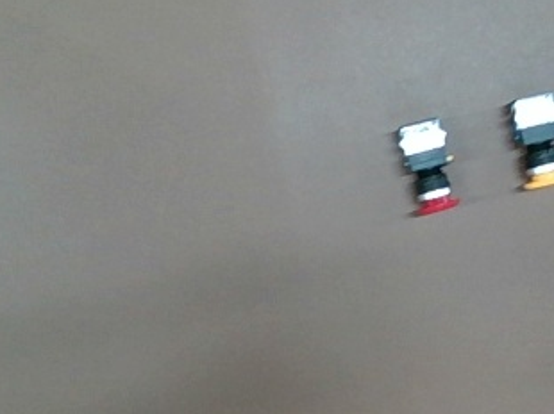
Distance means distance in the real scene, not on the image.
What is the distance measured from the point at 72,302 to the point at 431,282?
0.323 metres

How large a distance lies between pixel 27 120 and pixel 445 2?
0.370 meters

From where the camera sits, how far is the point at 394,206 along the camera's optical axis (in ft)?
1.995

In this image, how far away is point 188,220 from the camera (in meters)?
0.625

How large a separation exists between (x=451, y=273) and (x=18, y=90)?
0.406m

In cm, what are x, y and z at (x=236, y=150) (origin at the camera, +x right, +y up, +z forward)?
(-3.3, 4.7, 61.6)

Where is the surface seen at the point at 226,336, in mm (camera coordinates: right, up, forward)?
(-46, -118, 630)

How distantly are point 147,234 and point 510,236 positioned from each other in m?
0.323

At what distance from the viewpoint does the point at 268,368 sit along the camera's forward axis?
2.063 feet

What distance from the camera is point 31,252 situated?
25.14 inches

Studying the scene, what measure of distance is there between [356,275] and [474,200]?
0.124 metres

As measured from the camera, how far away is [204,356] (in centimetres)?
63.3

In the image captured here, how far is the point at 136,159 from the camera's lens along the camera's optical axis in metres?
0.624

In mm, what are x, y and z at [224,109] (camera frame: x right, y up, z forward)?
(-43, 82, 614)

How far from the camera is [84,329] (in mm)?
640

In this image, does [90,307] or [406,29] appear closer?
[406,29]

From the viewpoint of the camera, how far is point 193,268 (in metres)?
0.627

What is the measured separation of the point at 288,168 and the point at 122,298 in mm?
190

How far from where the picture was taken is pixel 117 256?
63.2 cm
